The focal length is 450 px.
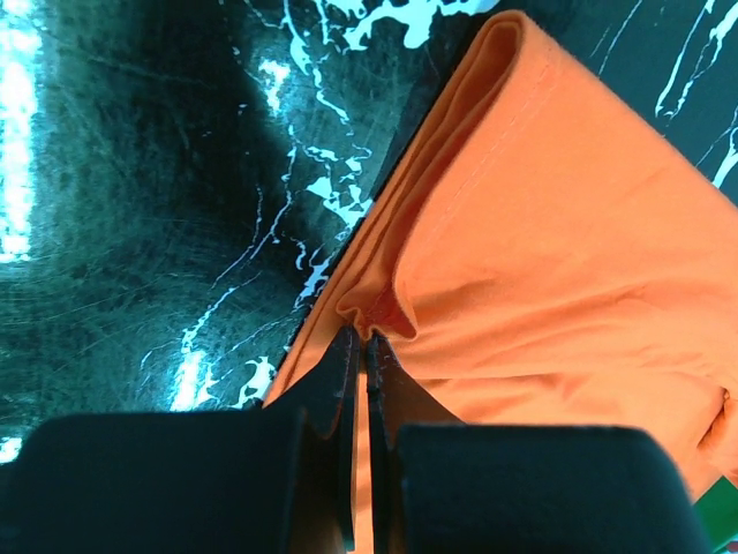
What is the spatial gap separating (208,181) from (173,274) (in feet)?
0.091

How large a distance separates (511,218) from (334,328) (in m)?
0.068

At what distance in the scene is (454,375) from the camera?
0.586 feet

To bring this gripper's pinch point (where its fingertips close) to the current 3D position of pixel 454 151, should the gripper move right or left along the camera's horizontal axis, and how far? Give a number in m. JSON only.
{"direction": "right", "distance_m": 0.025}

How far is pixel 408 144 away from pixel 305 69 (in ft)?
0.114

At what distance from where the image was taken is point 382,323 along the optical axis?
149 mm

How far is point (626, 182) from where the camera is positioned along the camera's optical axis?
15.4 centimetres

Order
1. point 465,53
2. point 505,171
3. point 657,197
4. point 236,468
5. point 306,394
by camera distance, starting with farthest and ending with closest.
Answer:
point 657,197, point 505,171, point 465,53, point 306,394, point 236,468

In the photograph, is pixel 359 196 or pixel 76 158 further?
pixel 359 196

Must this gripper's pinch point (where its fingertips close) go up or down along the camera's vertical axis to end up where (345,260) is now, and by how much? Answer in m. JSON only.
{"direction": "up", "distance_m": 0.026}

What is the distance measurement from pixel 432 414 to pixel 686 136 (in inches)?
6.08

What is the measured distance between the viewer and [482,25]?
11.0 centimetres

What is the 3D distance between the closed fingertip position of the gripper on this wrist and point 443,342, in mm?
33

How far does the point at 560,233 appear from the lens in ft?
0.525

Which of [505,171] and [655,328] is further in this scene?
[655,328]

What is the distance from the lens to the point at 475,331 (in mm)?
169

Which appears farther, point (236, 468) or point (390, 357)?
point (390, 357)

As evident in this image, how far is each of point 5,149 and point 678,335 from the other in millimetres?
282

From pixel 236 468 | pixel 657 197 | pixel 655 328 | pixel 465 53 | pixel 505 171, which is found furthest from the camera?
pixel 655 328

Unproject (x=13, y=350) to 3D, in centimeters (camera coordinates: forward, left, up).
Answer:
(11.4, 9.2, -1.8)

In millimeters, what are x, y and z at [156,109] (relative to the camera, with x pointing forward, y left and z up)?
(94, 45, 36)

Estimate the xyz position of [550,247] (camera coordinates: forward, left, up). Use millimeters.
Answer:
(162, -65, 12)

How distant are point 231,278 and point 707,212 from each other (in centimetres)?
18.3

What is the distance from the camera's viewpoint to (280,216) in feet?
0.393

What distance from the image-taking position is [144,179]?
0.101 meters

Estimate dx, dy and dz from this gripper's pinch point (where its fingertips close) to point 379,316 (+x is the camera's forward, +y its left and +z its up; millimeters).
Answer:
(-1, -5, 8)

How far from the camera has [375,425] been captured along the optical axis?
75 millimetres
